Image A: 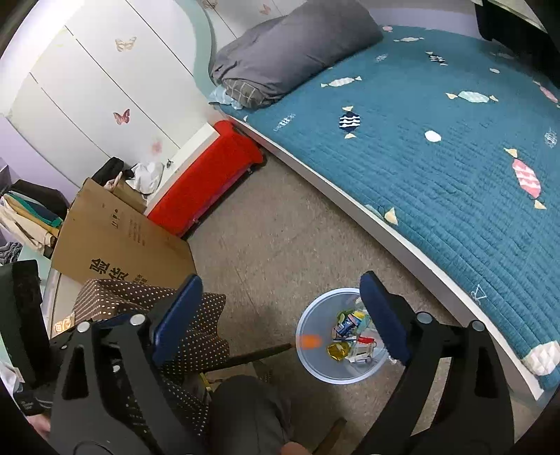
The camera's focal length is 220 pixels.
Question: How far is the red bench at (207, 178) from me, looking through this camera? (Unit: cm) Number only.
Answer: 123.6

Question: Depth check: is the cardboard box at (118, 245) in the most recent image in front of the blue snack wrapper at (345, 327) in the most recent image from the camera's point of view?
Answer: nope

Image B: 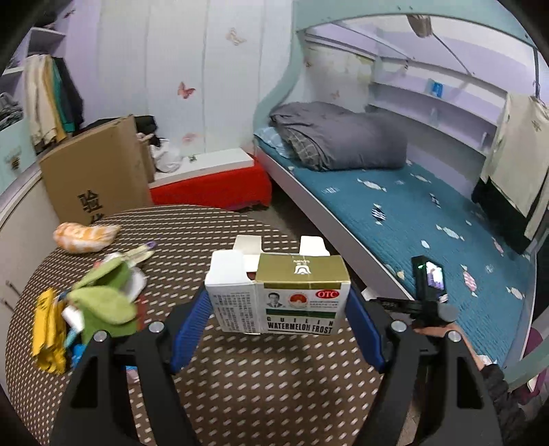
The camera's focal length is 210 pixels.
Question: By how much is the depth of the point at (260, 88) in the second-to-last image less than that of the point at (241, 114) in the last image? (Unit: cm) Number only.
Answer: 59.5

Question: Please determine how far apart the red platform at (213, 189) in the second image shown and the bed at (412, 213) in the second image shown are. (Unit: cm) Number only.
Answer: 113.9

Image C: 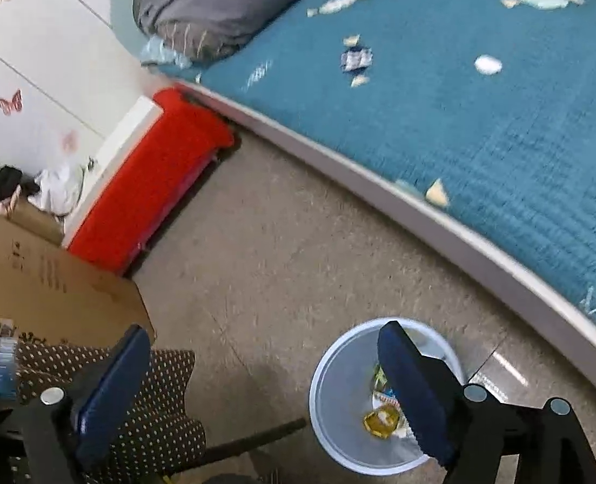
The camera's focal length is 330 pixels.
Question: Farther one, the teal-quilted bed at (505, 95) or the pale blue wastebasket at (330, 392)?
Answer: pale blue wastebasket

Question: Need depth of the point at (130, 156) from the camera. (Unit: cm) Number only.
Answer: 110.8

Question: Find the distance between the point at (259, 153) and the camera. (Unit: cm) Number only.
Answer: 127.0

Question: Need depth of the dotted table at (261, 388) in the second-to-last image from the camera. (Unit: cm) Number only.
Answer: 14.4

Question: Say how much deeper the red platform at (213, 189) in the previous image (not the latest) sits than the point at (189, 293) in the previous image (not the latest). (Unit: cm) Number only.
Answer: 105.0

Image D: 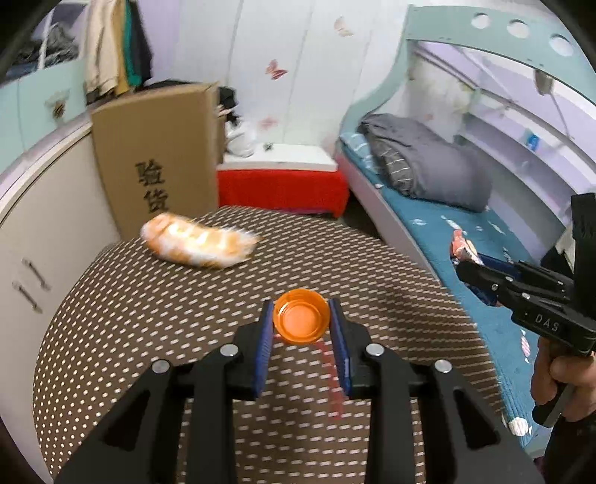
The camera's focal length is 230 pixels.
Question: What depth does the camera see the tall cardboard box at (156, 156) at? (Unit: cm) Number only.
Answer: 62.0

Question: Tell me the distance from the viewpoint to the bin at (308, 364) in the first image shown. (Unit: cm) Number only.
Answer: 44.0

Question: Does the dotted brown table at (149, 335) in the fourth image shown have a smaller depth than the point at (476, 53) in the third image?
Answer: yep

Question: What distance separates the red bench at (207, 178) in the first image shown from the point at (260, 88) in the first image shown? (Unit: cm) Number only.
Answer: 65.7

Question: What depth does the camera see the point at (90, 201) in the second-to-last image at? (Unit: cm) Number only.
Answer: 111.3

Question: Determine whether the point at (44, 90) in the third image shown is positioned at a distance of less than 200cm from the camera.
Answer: yep

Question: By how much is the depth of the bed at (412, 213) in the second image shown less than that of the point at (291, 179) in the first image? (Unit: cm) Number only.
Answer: 33.0

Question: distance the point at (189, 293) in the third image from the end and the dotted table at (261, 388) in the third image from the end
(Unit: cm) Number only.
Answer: 12.8

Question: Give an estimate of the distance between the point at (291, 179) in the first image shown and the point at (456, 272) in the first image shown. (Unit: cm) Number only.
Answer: 101.7

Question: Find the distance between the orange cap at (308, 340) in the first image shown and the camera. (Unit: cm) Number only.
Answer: 52.4

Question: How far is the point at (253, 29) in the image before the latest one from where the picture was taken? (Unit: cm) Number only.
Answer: 78.4

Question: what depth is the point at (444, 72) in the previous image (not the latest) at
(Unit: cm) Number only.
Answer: 42.5

